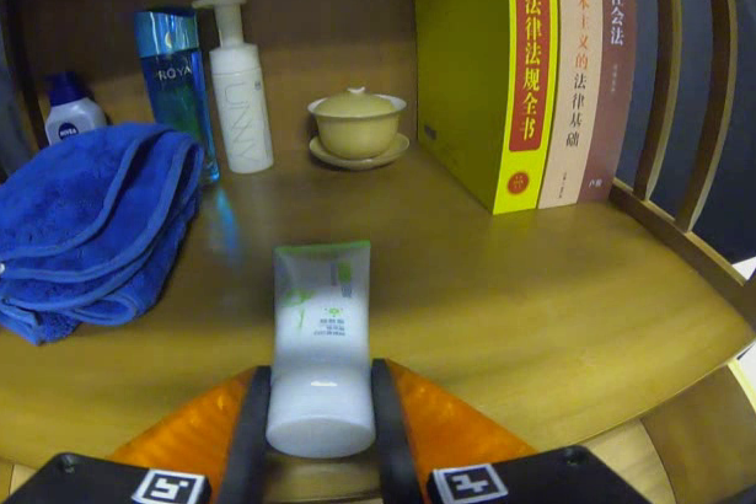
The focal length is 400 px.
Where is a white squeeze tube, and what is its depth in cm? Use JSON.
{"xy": [318, 403], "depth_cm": 10.9}
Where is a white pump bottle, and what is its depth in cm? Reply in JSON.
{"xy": [231, 59], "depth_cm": 31.5}
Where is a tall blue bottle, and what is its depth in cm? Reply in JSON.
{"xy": [166, 25], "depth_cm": 26.8}
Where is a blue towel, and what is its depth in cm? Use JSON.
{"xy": [90, 213], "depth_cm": 20.0}
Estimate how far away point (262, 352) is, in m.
0.181
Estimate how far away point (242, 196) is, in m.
0.337
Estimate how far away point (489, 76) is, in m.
0.244
